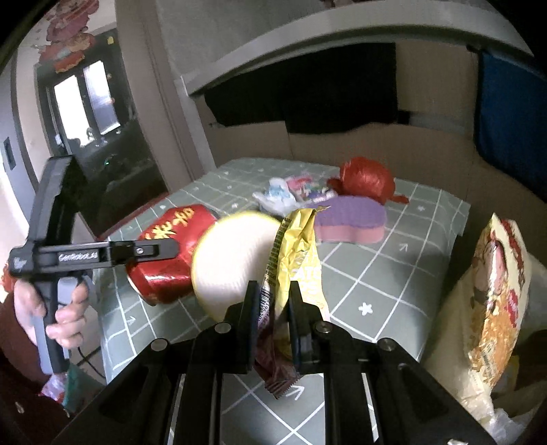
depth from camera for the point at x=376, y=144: The point at x=376, y=144 sits about 14 inches away.
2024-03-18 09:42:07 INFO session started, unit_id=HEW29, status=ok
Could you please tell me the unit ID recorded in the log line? HEW29
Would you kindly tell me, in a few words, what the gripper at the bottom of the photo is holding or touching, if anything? Apparently a crumpled yellow wrapper
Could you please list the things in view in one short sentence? On a chequered surface there are crumpled wrappers, a purple block, a round white object with a yellow rim and red crumpled items, with two black grippers, a person's hand and a white bag also in view.
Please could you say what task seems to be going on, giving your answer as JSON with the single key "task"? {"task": "picking up items from a table and clearing them away, possibly into a bag"}
